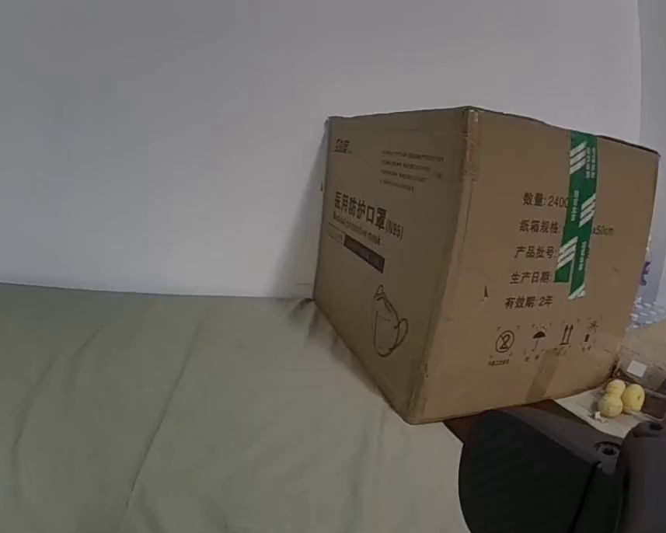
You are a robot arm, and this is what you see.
Prompt: distance from camera to the bed @ (348, 489)?
Response: About 0.534 metres from the camera.

Prompt: What's the camera-distance offset of point (462, 103) beyond point (319, 409)?
Response: Something like 0.539 metres.

Prompt: Is the camera closer to point (462, 38) than to point (69, 323)? Answer yes or no.
Response: No.

Prompt: From the camera's viewpoint, is point (436, 93) closer in than point (231, 102)? Answer yes or no.
Response: No.

Prompt: depth from camera for point (444, 164)
Response: The depth is 0.645 metres.

